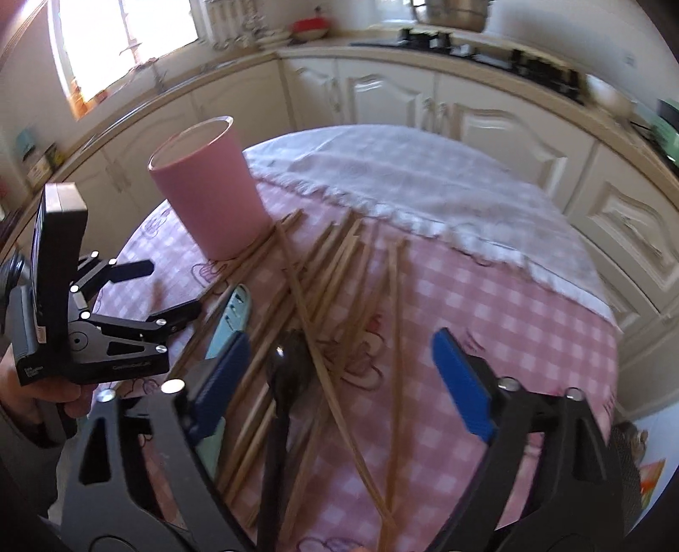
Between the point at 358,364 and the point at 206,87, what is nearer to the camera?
the point at 358,364

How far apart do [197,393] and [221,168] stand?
0.526ft

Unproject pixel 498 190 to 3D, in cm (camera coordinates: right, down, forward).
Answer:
(17.5, -8.0, 24.9)

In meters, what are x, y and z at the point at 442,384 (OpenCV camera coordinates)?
(0.064, 0.079, 0.146)

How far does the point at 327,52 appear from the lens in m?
0.695

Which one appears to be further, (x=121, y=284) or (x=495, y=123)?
(x=495, y=123)

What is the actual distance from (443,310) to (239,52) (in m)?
1.768

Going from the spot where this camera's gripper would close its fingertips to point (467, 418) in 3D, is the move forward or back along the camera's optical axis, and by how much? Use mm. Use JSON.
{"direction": "back", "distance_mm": 59}

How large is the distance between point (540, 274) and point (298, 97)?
118.6cm

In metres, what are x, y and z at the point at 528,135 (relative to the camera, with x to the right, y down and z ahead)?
(0.403, -0.273, 0.409)

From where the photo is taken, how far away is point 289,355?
6.19 inches

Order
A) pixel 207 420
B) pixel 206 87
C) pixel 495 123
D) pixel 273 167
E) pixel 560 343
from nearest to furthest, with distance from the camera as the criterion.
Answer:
1. pixel 207 420
2. pixel 560 343
3. pixel 273 167
4. pixel 495 123
5. pixel 206 87

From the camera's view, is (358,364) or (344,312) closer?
(358,364)

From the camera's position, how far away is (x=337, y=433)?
13.4 centimetres

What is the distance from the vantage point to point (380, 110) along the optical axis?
0.730 meters

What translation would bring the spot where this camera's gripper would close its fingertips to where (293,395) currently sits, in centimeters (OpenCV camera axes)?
(-3.1, 4.6, 1.6)

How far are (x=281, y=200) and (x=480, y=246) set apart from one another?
0.204m

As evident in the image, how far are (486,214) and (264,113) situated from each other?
1.169m

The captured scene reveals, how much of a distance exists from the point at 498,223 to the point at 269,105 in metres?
1.186

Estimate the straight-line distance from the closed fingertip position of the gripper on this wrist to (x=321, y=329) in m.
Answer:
0.055

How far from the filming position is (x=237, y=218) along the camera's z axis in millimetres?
209

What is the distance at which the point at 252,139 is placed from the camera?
1.110 meters

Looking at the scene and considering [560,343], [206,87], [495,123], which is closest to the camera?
[560,343]

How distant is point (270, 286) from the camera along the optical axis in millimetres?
208

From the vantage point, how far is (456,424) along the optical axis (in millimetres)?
128

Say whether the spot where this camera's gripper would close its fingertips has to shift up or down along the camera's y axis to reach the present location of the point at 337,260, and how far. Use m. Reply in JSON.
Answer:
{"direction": "up", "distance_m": 0.038}

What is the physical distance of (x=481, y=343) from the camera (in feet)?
0.519
